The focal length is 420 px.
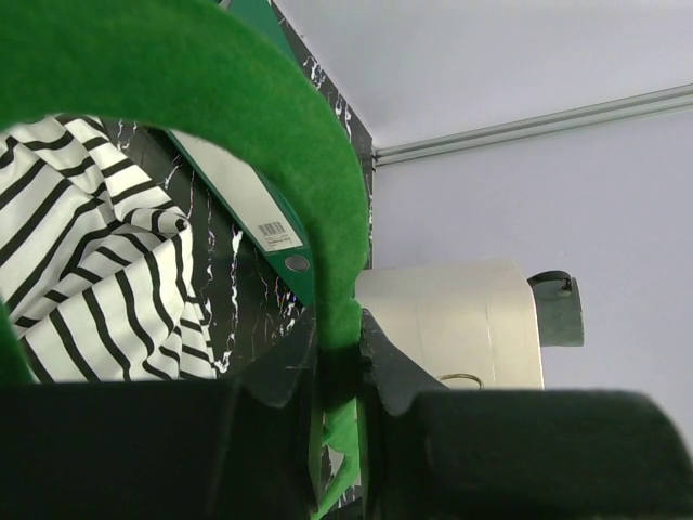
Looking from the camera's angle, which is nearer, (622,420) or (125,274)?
(622,420)

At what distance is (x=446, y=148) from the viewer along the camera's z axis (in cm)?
88.4

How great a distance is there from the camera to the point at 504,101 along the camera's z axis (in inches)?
30.22

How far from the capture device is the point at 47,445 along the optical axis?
0.101ft

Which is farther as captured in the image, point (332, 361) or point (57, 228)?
point (57, 228)

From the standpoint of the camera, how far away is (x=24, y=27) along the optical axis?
0.053 meters

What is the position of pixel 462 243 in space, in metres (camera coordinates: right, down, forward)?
(0.228, -0.042, 0.840)

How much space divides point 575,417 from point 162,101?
0.066m

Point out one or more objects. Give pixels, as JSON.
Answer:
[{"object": "green hanger", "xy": [272, 120]}]

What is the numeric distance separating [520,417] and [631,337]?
0.800m

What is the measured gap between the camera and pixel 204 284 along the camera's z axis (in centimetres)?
39.5

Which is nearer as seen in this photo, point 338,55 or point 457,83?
point 338,55

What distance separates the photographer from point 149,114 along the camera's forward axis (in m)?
0.063

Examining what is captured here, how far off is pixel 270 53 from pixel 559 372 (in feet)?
2.569

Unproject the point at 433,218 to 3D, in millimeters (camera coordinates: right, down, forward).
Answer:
(177, -95, 877)

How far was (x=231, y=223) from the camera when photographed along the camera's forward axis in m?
0.438

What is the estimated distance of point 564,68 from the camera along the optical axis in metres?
0.682

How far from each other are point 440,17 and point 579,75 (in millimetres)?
282
